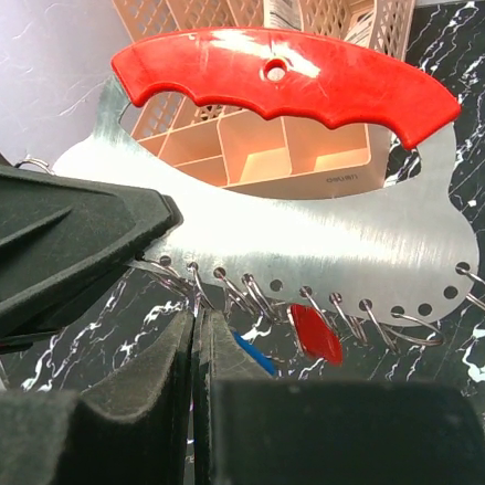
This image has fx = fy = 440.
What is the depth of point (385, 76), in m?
0.134
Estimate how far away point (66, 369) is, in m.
0.558
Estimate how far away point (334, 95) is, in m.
0.137
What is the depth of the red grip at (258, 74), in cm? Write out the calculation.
Actual size ≈ 11.4 cm
Edges: (119, 53), (459, 106)
Size in the image = √((459 − 119)² + (106 − 53)²) = 344 px
Distance from the camera = focal length × actual size / size in the image = 440 × 11.4 / 344 = 14.6 cm
